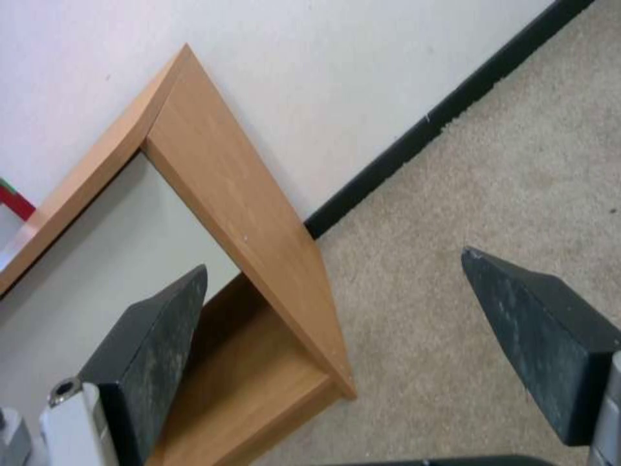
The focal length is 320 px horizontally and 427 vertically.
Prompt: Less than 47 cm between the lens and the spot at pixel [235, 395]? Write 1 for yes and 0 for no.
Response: 0

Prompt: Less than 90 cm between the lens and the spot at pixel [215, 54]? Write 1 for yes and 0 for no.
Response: 1

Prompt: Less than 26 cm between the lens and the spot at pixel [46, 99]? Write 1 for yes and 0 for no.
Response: 0

